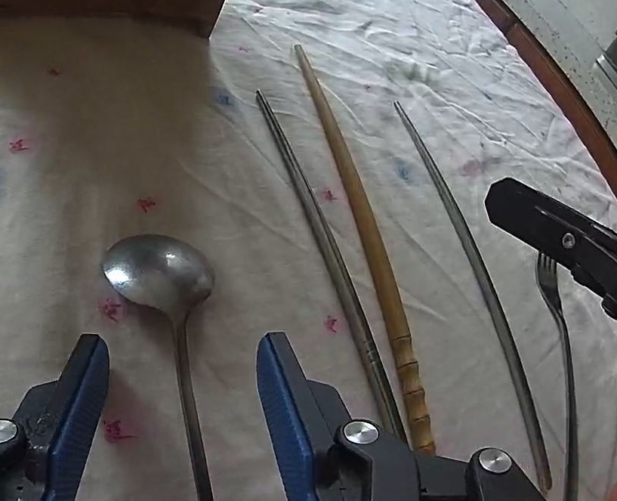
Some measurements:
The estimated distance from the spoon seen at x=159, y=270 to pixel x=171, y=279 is 0.5 cm.
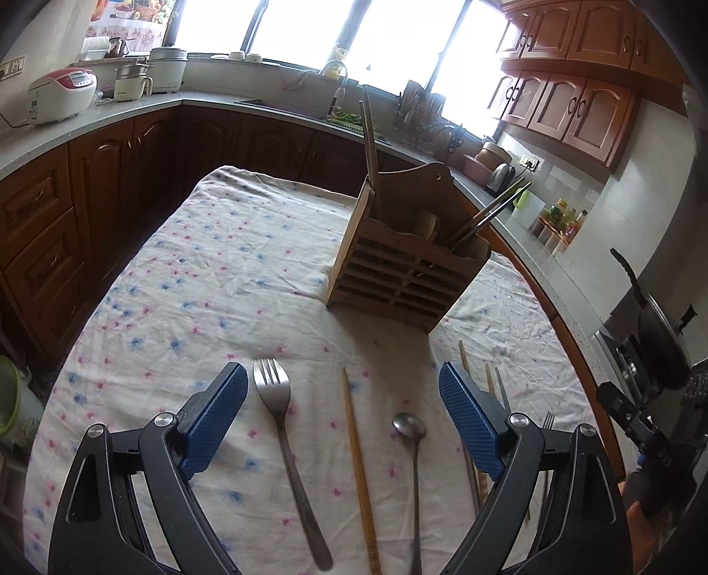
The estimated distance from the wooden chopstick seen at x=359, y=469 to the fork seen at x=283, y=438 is 6.5 cm.
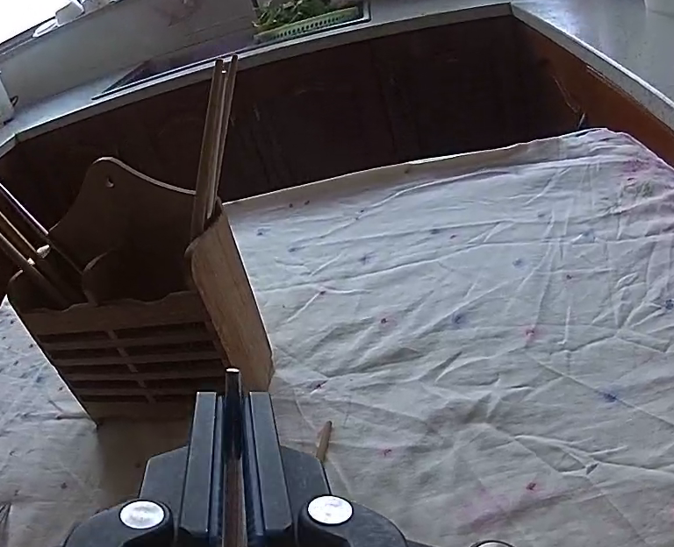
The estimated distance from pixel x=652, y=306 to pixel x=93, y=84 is 182.3 cm.
